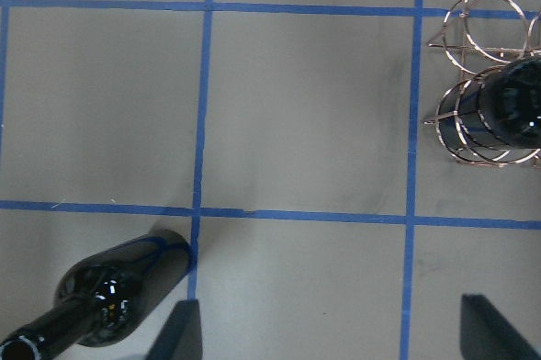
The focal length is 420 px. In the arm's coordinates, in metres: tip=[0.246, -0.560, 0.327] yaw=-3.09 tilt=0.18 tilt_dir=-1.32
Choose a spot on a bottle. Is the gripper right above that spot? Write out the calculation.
Bottle: at (107, 294)
Spot straight below the gripper: (318, 225)
Offset right in the image ≈ -0.162 m
Offset up in the image ≈ -0.034 m
Image right, in the arm's axes = (cos(yaw), sin(yaw)) = (cos(-3.09), sin(-3.09)) = (-0.999, -0.052)
Image up, in the arm's axes = (-sin(yaw), cos(yaw)) = (0.052, -0.999)
Move = offset right * image right + offset up * image up = -0.162 * (-0.999, -0.052) + (-0.034) * (0.052, -0.999) = (0.160, 0.042) m
Target = tip + move = (0.246, -0.560) + (0.160, 0.042) = (0.406, -0.518) m
Distance to move = sqrt(0.160^2 + 0.042^2) = 0.165 m
Lined up (within 0.02 m)? 0.165 >= 0.02, so no
